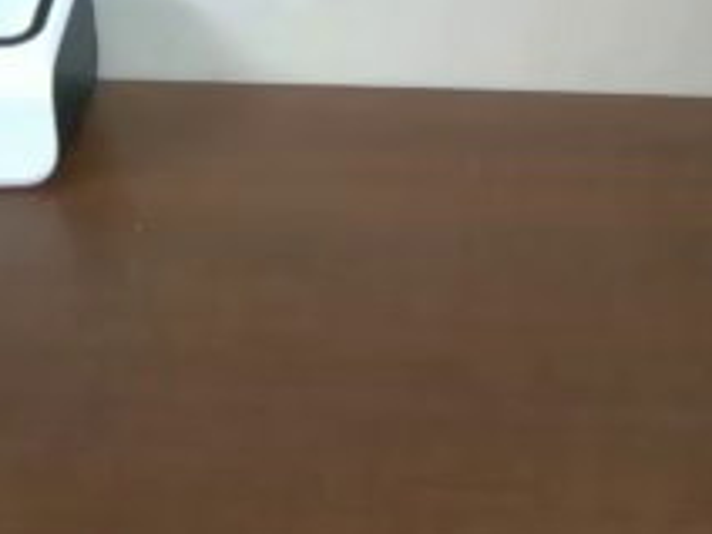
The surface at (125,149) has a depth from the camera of 22.4 in.
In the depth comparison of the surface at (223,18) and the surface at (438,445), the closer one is the surface at (438,445).
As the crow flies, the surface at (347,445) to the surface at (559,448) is 2.8 in.
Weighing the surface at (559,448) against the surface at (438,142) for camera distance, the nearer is the surface at (559,448).
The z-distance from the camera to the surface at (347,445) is 14.6 in.
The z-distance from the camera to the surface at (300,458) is 14.5 in.
